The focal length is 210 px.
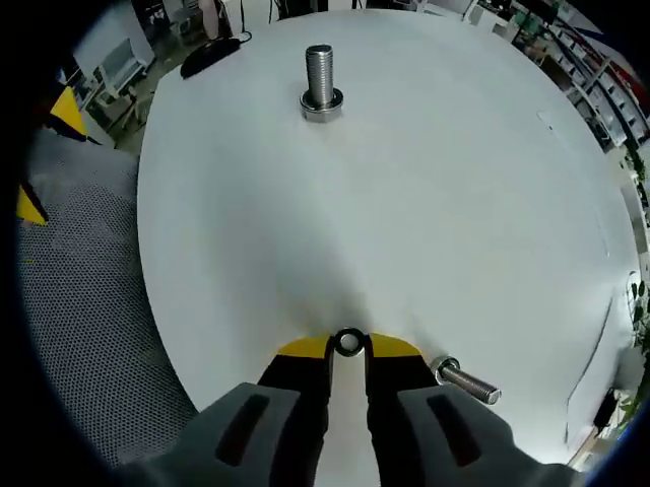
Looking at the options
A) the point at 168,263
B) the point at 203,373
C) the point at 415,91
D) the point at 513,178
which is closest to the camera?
the point at 203,373

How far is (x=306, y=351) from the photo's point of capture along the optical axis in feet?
0.277

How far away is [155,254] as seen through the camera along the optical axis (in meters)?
0.135

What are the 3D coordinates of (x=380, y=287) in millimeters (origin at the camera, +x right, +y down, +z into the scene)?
(26, 29, 132)

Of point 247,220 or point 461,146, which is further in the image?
point 461,146

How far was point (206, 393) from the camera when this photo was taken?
0.108 m

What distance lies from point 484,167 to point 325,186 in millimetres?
150

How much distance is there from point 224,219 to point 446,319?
0.173m

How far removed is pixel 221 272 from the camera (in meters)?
0.133

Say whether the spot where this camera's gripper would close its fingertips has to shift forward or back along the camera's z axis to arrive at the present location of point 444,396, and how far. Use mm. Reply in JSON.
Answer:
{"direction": "back", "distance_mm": 80}

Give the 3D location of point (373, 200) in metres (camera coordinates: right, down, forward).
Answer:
(0.024, -0.029, 0.148)

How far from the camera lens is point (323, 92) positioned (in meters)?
0.141

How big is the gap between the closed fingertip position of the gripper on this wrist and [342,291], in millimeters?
26

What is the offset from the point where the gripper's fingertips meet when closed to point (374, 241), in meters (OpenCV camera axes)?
(0.012, -0.055, 0.012)

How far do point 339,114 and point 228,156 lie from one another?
10.5cm

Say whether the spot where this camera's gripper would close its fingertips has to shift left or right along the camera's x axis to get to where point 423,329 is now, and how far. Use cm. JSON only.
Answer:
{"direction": "right", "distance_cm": 4.4}

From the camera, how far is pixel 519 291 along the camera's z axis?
13.1 centimetres

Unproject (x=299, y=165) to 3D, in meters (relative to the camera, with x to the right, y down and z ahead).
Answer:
(-0.030, -0.058, 0.154)

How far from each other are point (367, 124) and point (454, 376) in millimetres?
200

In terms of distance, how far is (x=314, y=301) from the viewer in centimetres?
13.0

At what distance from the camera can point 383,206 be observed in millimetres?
147

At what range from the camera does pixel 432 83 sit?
7.52 inches

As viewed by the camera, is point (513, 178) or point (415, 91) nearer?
point (513, 178)

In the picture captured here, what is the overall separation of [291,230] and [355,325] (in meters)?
0.074

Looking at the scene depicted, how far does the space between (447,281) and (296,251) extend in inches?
4.14

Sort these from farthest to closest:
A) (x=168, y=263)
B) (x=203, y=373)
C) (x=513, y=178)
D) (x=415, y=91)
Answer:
(x=415, y=91), (x=513, y=178), (x=168, y=263), (x=203, y=373)

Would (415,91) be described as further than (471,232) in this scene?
Yes
